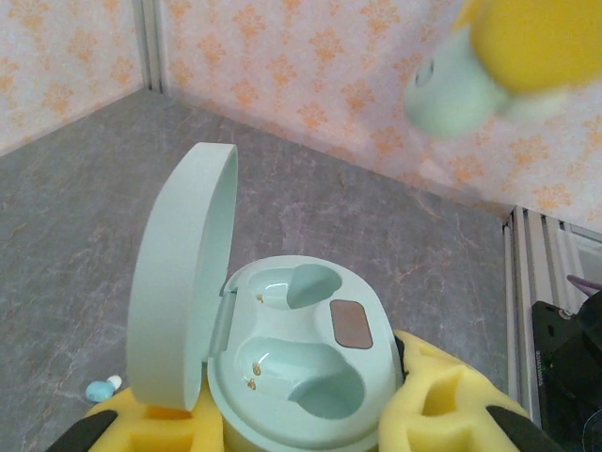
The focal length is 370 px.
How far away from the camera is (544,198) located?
0.607 m

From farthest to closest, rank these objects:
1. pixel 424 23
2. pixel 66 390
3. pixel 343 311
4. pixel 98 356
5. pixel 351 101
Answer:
pixel 351 101 > pixel 424 23 > pixel 98 356 > pixel 66 390 > pixel 343 311

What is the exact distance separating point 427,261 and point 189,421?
48.3cm

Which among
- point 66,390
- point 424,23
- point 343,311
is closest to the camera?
point 343,311

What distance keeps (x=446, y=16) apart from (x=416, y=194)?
0.853 ft

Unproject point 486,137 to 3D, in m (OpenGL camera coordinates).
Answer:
(0.304, 0.143, -0.586)

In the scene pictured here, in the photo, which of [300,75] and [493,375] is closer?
[493,375]

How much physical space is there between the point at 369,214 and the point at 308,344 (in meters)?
0.491

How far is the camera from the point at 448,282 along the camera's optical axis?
0.480m

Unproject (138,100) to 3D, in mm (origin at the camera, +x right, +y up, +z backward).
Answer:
(-296, 237, -690)

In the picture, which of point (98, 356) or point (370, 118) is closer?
point (98, 356)

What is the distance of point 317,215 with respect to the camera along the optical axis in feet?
1.751

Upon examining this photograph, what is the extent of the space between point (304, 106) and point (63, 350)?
0.528m

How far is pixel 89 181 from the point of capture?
0.510 meters

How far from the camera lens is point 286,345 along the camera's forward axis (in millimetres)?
78

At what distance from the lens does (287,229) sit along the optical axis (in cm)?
50.2

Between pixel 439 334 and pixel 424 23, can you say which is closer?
pixel 439 334

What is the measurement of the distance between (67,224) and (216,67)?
0.410 metres

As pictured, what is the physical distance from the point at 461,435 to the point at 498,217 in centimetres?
62.5

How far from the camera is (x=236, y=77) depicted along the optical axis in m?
0.696

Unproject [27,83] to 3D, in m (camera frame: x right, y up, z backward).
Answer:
(-0.391, 0.209, -0.533)

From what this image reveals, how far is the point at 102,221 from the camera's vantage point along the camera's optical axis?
1.510 ft

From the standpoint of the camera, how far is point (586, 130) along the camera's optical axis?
529 mm
